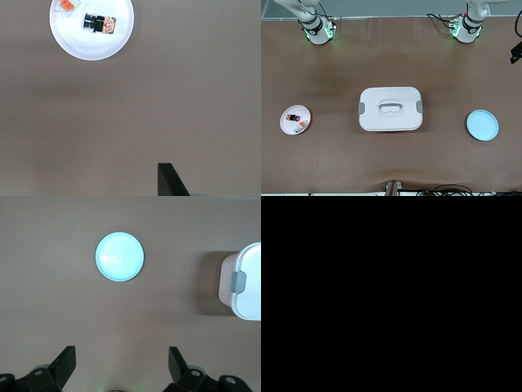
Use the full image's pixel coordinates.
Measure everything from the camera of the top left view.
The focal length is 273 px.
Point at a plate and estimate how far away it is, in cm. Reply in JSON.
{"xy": [80, 49], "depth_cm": 61.9}
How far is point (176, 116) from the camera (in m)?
0.637
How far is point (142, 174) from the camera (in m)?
0.678
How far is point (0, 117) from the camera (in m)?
0.681
